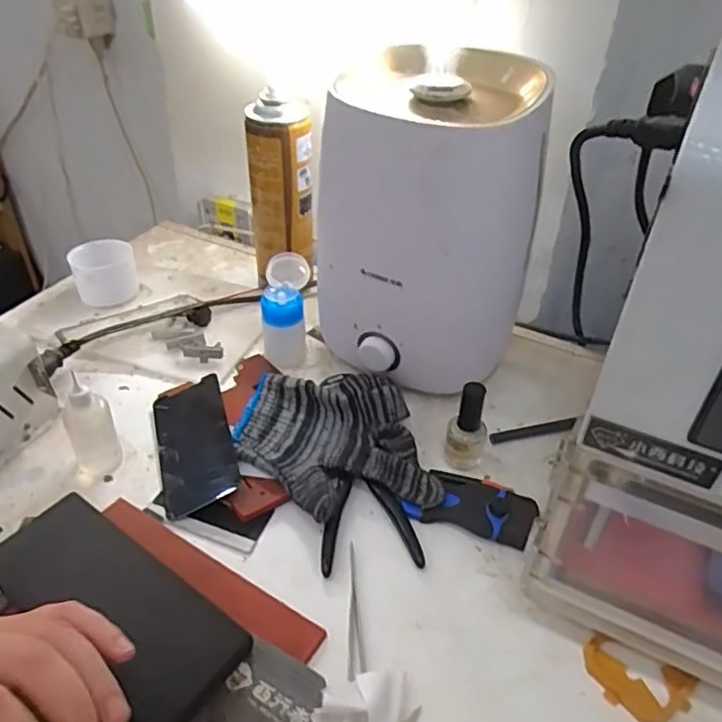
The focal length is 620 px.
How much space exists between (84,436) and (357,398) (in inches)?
8.76

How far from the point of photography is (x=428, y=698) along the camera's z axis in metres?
0.381

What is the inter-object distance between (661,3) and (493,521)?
49.2 centimetres

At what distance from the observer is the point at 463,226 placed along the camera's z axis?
1.556ft

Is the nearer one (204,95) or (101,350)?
(101,350)

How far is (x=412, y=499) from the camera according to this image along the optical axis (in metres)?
0.485

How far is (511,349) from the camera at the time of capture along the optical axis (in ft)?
2.136

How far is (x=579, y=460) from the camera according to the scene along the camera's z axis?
331mm

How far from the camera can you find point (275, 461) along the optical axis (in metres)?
0.501

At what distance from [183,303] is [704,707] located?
57.1 centimetres

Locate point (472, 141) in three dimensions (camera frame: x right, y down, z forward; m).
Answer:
(0.076, -0.150, 0.426)

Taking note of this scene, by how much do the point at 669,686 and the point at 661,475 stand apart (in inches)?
6.90

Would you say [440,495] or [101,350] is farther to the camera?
[101,350]

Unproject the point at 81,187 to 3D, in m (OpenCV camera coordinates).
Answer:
(-0.571, -0.354, 1.277)

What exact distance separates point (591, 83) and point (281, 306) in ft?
1.085

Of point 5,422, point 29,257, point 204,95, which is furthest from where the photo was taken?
point 29,257

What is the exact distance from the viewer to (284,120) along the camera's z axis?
0.592 metres

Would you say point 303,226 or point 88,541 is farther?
point 303,226

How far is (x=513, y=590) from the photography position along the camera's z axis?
439mm

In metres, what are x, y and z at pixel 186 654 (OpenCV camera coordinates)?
(-0.103, 0.173, 0.368)

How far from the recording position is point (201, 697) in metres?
0.363

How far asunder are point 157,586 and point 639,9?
0.629 m

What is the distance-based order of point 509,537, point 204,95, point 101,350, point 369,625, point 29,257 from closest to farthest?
point 369,625, point 509,537, point 101,350, point 204,95, point 29,257
